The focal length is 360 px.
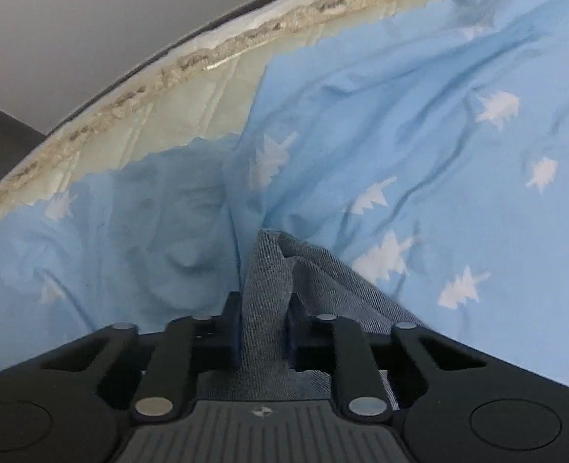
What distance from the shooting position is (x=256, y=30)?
0.737 ft

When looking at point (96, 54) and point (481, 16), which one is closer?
point (481, 16)

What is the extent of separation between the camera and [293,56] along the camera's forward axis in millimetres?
217

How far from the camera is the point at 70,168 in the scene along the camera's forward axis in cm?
22.4

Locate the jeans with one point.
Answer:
[291, 284]

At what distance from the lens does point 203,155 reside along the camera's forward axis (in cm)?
21.4

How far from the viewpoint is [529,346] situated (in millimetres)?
185

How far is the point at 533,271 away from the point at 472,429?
0.625 ft

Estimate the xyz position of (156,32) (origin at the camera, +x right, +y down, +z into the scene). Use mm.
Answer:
(-297, -467, 719)

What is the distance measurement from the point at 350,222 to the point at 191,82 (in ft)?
0.459

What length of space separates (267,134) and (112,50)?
71.2 centimetres

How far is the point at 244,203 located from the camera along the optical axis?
0.666 ft

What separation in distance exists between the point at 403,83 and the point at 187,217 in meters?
0.157

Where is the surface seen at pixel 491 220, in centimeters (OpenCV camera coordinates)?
(12.7, -0.6, 19.5)

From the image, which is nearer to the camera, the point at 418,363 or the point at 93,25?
the point at 418,363

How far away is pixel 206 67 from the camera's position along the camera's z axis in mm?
224

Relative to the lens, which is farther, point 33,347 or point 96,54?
point 96,54

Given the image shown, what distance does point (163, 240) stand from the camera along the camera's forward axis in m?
0.206
